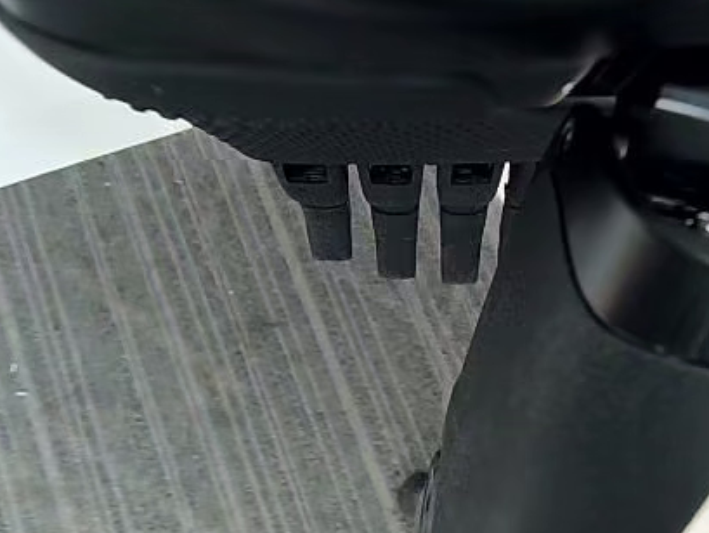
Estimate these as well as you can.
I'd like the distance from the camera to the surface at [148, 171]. Roughly 61.5cm
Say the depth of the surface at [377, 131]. Roughly 7.7cm
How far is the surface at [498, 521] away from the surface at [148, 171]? Roughly 61.3cm
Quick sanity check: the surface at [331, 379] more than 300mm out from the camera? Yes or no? Yes
